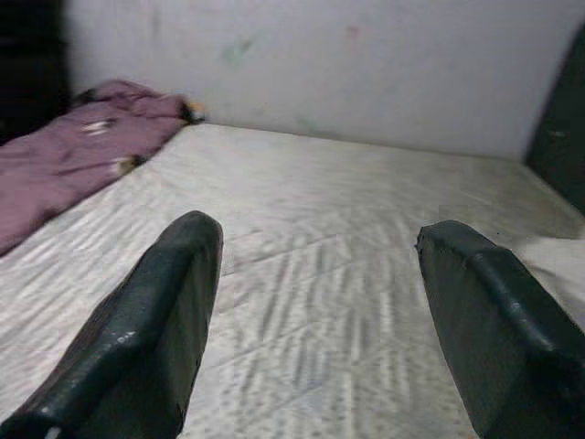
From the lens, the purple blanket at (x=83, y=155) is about 1101 mm away.
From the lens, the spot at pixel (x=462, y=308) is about 78 mm away.
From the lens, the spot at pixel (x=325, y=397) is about 514 mm away.
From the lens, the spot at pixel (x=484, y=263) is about 72 mm away.
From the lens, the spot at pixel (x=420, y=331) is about 637 mm away.
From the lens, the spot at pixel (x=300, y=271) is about 749 mm away.
